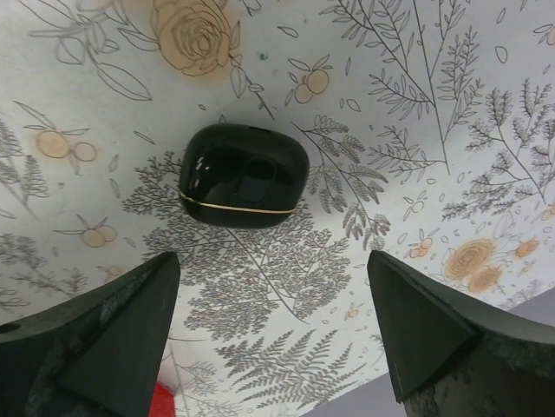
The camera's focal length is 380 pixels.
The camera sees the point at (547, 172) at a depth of 9.4 in.
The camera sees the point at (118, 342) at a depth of 3.6 in.
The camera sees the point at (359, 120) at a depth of 6.9 in.
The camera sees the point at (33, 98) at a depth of 5.1 in.
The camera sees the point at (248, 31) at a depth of 5.4 in.
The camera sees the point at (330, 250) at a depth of 8.8 in.
